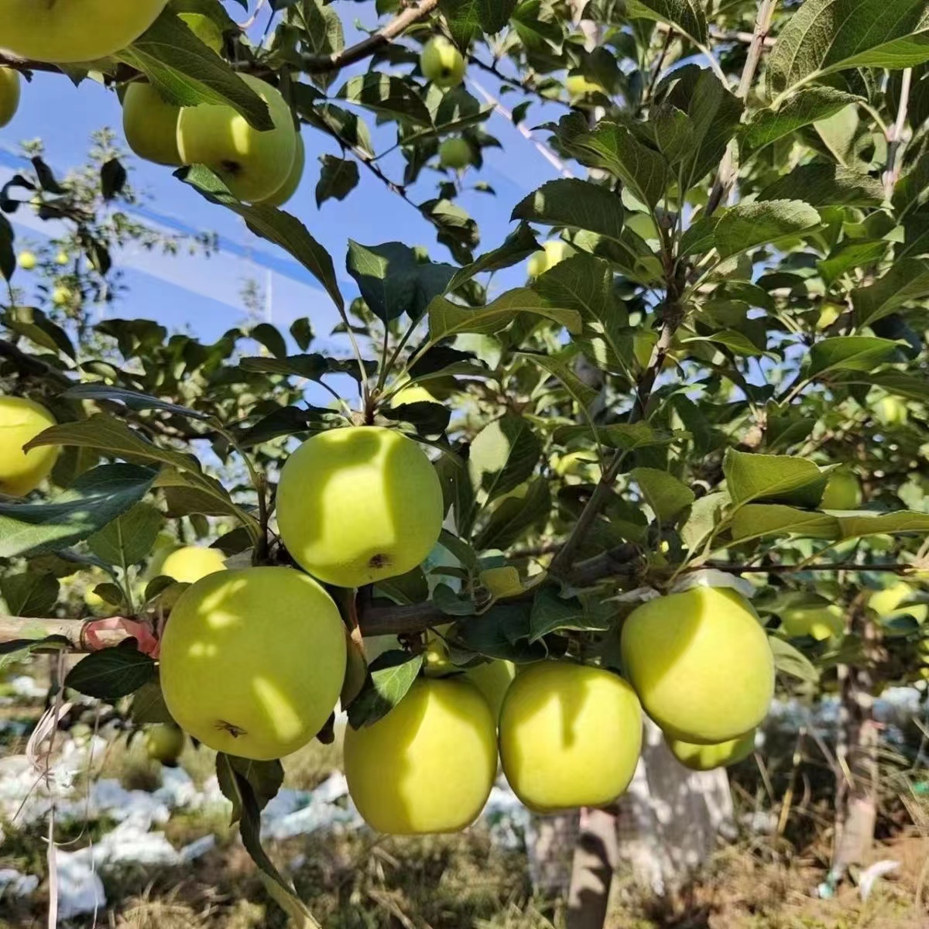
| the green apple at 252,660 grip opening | 8.1 centimetres |
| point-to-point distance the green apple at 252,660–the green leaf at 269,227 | 19.3 centimetres |
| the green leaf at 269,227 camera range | 56.2 centimetres |
